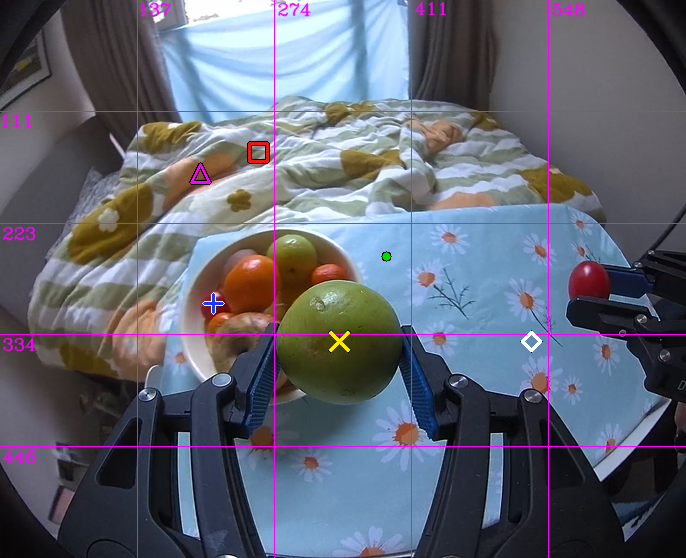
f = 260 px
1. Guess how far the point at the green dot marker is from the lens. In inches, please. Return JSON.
{"value_in": 13.4}
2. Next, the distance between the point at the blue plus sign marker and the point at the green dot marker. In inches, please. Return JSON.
{"value_in": 8.7}
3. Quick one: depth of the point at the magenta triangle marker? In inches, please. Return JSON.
{"value_in": 29.0}
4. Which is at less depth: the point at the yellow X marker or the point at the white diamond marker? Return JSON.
{"value": "point at the yellow X marker"}
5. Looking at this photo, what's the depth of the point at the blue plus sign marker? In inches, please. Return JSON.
{"value_in": 10.9}
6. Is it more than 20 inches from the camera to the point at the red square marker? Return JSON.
{"value": true}
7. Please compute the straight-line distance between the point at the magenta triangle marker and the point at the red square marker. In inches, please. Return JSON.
{"value_in": 8.8}
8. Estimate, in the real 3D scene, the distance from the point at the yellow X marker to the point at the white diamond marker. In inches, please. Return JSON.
{"value_in": 10.7}
